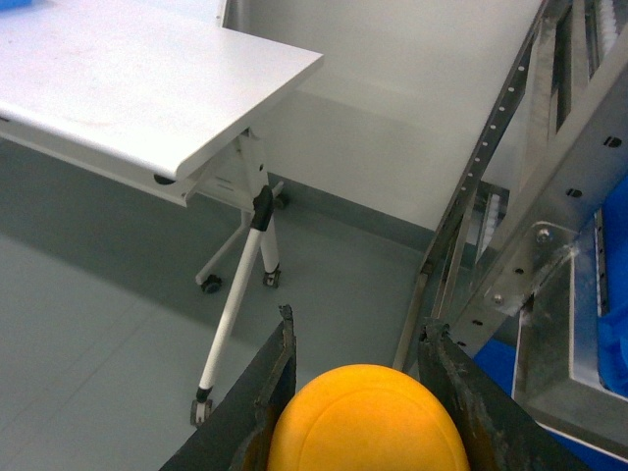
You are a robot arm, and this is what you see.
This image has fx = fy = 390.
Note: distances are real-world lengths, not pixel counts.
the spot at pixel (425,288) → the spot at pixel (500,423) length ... 123.0 centimetres.
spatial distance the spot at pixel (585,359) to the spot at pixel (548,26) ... 70.6 centimetres.
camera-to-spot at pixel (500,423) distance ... 6.6 centimetres.
